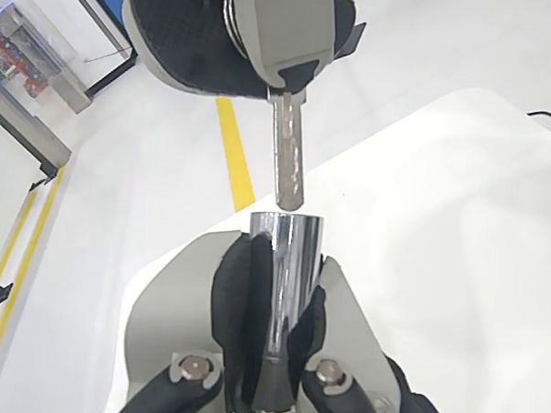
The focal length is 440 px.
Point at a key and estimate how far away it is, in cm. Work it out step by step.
Pixel: (290, 162)
Edges: (286, 94), (290, 211)
Size in pixels = sqrt((290 - 286)^2 + (211 - 94)^2) = 117 px
Physical size: about 3.0 cm
Depth = focal length * physical size / size in pixels = 440 * 3.0 / 117 = 11.3 cm
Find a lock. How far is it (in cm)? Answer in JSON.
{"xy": [290, 254], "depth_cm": 10.8}
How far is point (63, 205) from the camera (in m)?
3.194
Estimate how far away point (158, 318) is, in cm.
9.0
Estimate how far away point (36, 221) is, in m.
3.279
